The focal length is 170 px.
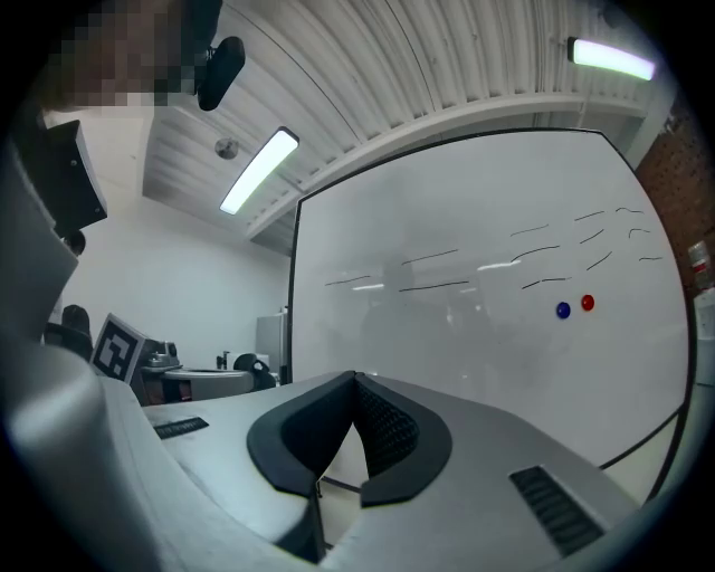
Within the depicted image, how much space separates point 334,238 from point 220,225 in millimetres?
2894

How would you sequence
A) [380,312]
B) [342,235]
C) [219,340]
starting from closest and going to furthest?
[380,312] → [342,235] → [219,340]

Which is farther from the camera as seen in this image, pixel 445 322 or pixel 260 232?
pixel 260 232

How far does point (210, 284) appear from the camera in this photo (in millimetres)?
1987

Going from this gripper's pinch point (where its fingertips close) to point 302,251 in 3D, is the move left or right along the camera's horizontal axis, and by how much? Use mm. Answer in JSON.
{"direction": "left", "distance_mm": 182}

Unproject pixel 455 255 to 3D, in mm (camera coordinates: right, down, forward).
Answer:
(202, -62, 325)

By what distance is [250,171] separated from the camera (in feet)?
3.930

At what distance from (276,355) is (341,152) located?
2679mm

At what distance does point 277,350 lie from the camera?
6.928 feet

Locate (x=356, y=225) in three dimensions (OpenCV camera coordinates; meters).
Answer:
(-0.006, -0.168, 0.461)

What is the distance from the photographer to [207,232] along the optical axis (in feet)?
6.604

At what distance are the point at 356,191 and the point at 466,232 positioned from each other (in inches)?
13.70

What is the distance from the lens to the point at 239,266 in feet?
7.946

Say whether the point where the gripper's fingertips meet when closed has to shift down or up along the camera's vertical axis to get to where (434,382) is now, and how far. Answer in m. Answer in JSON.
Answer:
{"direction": "down", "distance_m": 0.137}

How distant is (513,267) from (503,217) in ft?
0.387

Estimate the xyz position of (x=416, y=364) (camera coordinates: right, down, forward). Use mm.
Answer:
(113, 160, 308)

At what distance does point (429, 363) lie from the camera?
0.298m

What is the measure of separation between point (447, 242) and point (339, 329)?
0.320 meters

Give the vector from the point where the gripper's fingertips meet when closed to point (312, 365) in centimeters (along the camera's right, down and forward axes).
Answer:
(-11.7, 16.2, 30.7)

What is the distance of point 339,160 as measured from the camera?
5.373ft

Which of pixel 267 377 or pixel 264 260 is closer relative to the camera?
pixel 267 377

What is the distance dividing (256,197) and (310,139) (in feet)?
3.855

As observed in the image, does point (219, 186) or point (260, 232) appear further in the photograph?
point (260, 232)

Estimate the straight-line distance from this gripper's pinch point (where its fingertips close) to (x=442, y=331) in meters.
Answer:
0.262

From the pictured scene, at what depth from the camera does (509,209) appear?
28.6 centimetres

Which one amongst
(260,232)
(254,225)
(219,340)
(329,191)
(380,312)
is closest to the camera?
(380,312)

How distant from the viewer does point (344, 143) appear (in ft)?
4.929
